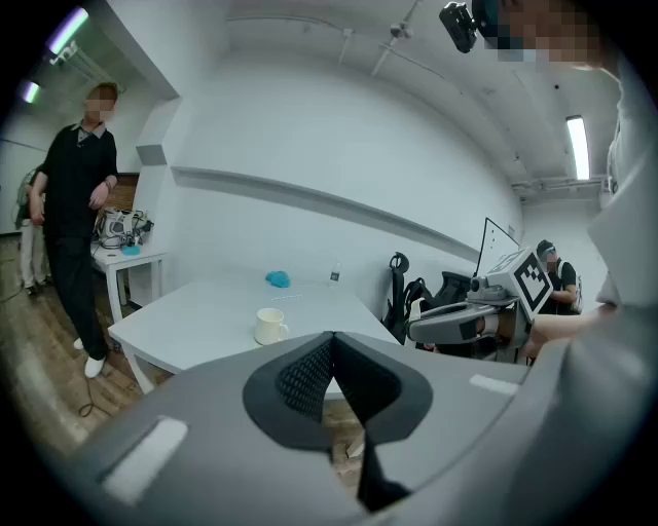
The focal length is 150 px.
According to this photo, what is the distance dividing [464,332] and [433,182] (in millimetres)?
1844

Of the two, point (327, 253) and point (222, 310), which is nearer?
point (222, 310)

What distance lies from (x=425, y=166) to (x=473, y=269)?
68.26 inches

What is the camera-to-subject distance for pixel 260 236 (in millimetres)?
1288

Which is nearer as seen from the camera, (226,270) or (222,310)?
(222,310)

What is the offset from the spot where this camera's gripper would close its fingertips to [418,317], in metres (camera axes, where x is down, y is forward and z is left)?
(0.019, 0.062, -0.102)

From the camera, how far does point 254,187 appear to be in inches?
47.83

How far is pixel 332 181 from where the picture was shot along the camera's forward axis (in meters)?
1.20

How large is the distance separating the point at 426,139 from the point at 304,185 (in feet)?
4.90

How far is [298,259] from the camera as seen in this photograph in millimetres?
1382

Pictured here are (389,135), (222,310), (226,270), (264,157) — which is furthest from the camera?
(389,135)

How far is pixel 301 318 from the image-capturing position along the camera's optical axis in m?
0.64

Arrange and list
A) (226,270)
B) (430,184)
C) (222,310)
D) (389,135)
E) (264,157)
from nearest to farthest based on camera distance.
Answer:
(222,310)
(226,270)
(264,157)
(389,135)
(430,184)

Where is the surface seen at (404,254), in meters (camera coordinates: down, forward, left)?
(-0.068, 1.589, -0.798)

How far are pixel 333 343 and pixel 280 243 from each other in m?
1.33

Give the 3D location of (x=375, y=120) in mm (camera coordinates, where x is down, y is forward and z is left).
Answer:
(-1374, 1182, -439)

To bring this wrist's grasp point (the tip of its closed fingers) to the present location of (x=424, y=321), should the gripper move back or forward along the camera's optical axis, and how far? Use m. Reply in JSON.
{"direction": "forward", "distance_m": 0.052}

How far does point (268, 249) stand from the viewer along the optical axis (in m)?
1.32

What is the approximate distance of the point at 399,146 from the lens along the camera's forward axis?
1267mm

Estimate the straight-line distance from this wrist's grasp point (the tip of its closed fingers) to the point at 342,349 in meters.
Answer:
0.02

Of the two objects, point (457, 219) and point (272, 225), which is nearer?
point (272, 225)

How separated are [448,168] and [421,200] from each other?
68.2 cm

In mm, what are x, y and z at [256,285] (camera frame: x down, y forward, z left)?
(148, 875, 448)

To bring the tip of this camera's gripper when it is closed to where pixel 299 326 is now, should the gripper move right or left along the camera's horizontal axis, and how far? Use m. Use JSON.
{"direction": "left", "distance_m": 0.132}

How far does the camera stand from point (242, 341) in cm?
40.7

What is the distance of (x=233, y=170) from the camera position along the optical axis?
1.03 m

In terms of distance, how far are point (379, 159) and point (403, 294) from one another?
1.22m
